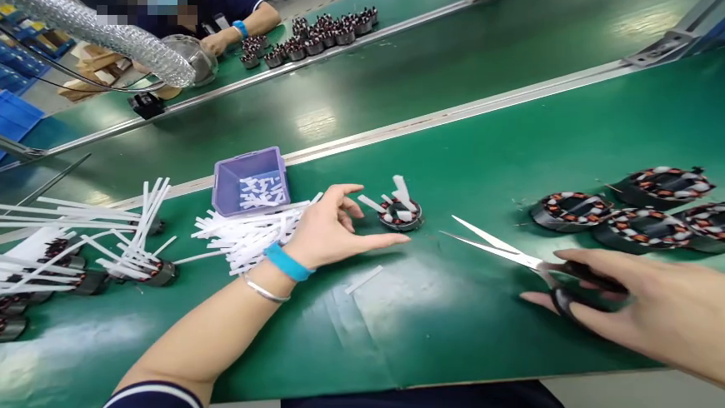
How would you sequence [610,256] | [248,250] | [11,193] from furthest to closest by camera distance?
[11,193] > [248,250] > [610,256]

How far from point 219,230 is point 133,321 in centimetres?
21.3

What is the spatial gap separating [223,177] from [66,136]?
110.7 centimetres

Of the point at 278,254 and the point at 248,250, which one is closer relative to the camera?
the point at 278,254

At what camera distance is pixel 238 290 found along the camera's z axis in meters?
0.259

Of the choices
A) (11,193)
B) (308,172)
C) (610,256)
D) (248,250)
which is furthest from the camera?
(11,193)

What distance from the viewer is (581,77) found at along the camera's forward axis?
0.483m

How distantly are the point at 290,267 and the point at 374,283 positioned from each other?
4.62 inches

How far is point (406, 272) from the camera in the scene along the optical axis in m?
0.342

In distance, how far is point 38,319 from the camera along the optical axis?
13.38 inches

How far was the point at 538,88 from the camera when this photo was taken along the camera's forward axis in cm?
47.6

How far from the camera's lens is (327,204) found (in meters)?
0.284

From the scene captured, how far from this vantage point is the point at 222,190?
38.8cm

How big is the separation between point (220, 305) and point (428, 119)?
0.474m

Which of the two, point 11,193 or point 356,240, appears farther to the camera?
point 11,193

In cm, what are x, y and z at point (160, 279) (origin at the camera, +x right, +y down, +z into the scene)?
(-29.1, 15.1, 33.4)

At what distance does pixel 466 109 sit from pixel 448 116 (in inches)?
1.08

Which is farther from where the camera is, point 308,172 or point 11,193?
point 11,193

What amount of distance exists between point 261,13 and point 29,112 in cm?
114.2

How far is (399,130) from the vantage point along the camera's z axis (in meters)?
0.470

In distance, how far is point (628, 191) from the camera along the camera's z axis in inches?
14.26

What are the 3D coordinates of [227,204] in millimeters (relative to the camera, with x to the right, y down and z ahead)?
(-217, 2, 390)

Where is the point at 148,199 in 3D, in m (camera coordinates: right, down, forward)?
(-0.348, -0.007, 0.361)
